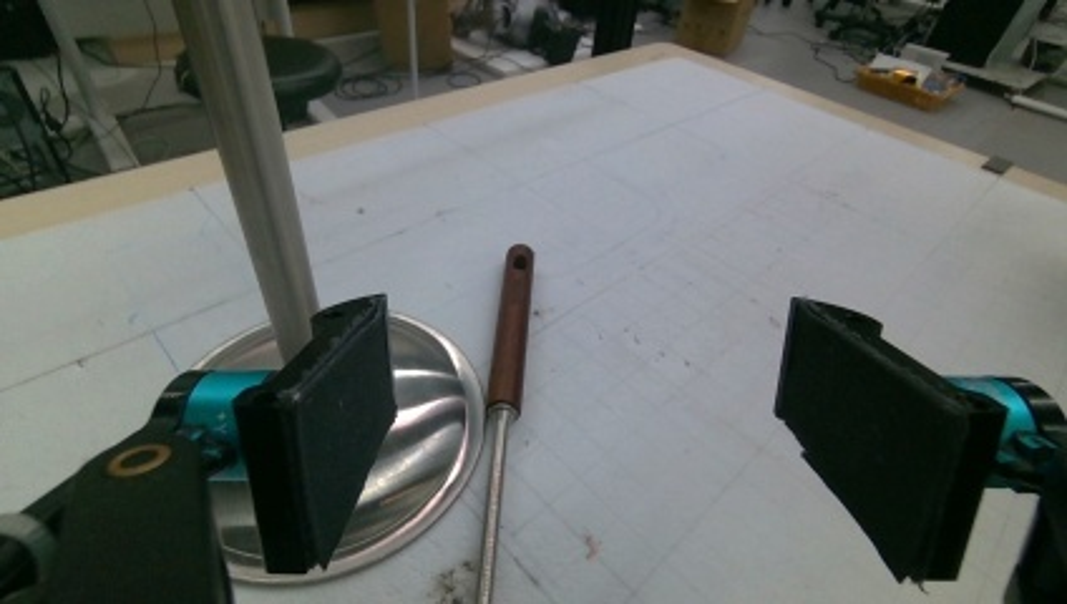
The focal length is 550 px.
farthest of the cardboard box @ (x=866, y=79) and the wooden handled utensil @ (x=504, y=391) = cardboard box
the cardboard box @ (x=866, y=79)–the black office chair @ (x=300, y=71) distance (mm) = 2653
